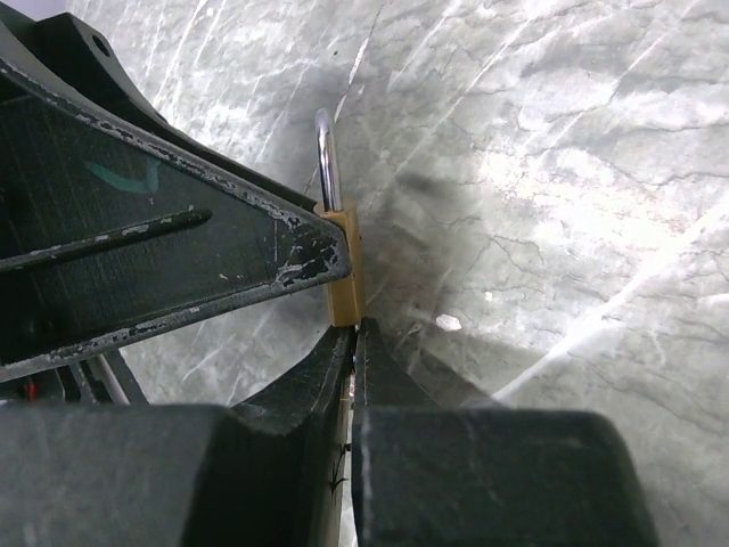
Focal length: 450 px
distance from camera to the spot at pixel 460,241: 137 millimeters.
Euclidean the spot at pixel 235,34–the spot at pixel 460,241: 187 millimeters.
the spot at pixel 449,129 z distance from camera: 144 millimeters.
